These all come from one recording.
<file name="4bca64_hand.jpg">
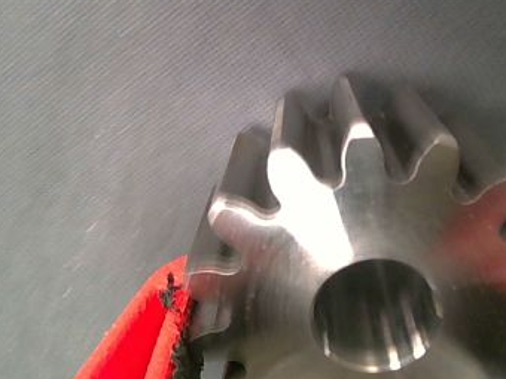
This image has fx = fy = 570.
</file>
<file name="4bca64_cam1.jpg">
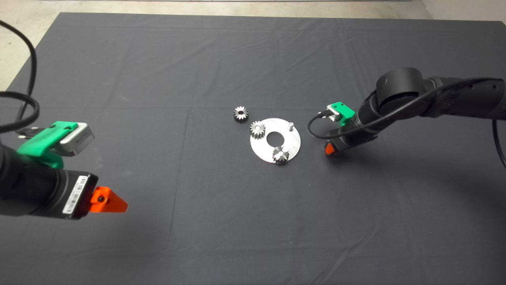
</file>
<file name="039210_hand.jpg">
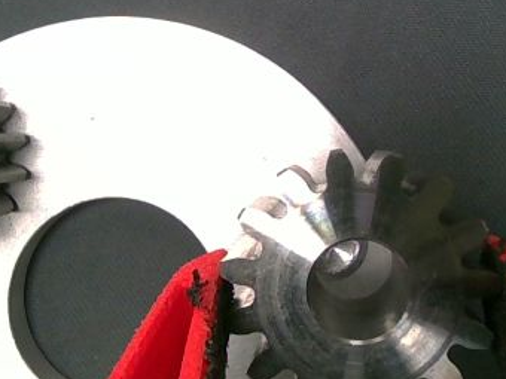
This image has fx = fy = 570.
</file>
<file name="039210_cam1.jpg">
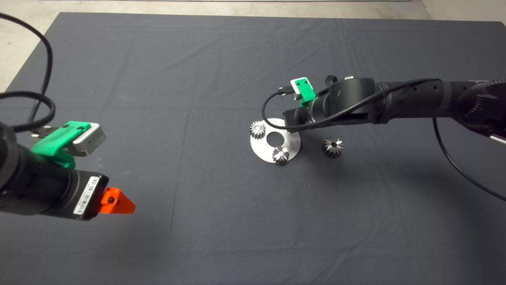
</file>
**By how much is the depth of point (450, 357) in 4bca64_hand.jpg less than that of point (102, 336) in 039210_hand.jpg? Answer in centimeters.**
7.8 centimetres.

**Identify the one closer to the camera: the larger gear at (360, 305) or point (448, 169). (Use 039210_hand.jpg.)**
The larger gear at (360, 305).

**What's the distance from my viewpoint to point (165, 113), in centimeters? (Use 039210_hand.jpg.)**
14.1 centimetres.

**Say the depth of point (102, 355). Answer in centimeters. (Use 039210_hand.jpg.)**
15.5 centimetres.

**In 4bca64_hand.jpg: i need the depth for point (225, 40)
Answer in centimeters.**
9.6 centimetres.

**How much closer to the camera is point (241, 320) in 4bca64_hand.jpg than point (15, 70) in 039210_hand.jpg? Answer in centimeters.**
6.6 centimetres.

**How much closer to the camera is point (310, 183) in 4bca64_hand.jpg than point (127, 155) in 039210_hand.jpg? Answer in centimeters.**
7.3 centimetres.

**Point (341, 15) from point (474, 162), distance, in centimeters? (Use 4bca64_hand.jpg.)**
3.4 centimetres.

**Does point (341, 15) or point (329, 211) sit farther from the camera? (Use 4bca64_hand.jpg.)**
Point (341, 15).

